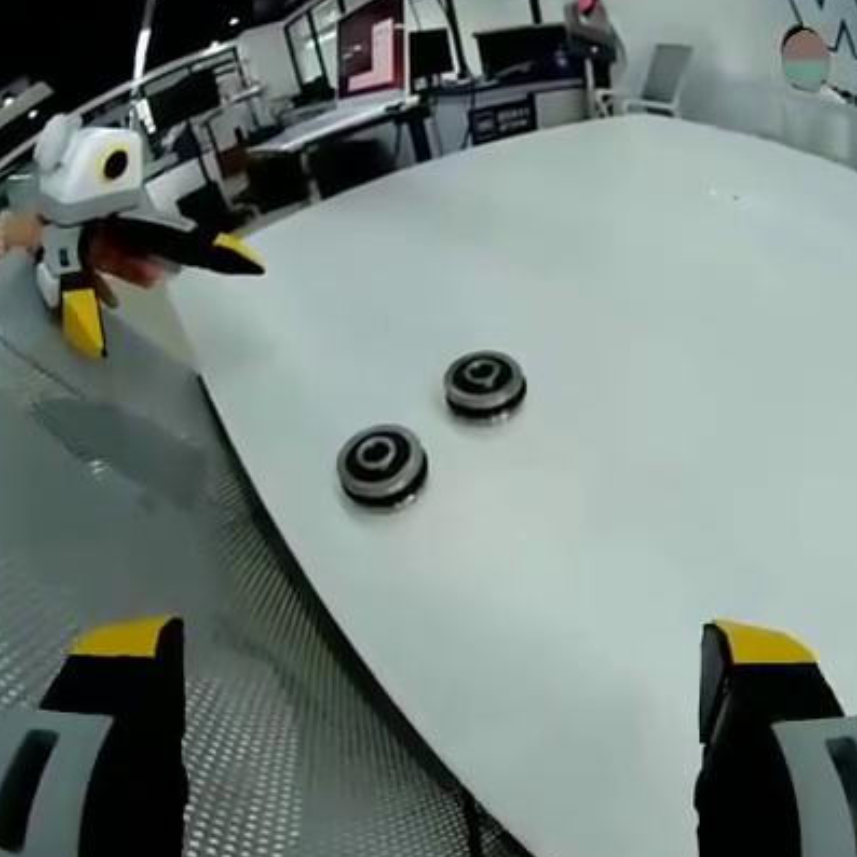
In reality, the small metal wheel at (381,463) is 4.3 centimetres wide.
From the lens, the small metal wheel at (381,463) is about 20.6 centimetres away.
